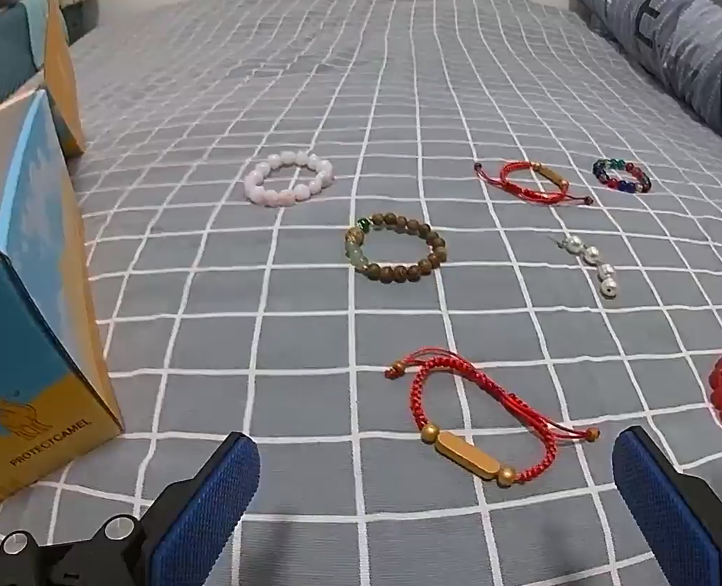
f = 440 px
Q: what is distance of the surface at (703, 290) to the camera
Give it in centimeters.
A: about 24.4 cm
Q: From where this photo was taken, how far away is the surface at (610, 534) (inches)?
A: about 5.4 in
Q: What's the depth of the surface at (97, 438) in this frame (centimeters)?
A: about 17.7 cm
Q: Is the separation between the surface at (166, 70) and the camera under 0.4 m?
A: no
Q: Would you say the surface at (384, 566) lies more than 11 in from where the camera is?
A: no
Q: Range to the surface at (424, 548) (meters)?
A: about 0.142 m
